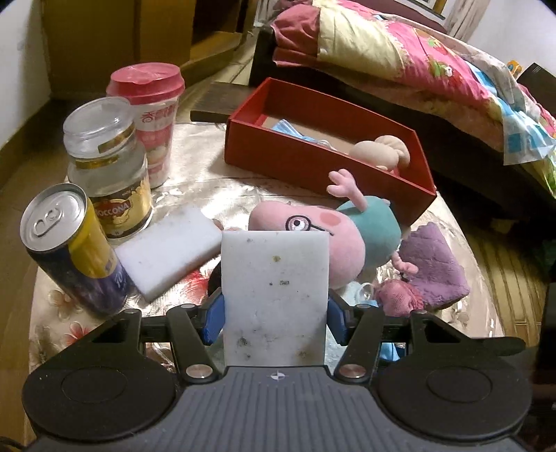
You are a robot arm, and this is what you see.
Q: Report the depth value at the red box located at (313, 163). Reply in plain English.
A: Somewhere near 30.9 cm.
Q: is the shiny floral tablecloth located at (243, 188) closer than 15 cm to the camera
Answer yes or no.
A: No
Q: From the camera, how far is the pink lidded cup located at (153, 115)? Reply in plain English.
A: Its depth is about 20.3 cm.
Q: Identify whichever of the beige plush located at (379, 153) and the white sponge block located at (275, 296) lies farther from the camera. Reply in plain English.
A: Probably the beige plush.
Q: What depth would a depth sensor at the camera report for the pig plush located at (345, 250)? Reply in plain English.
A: 20.2 cm from the camera.
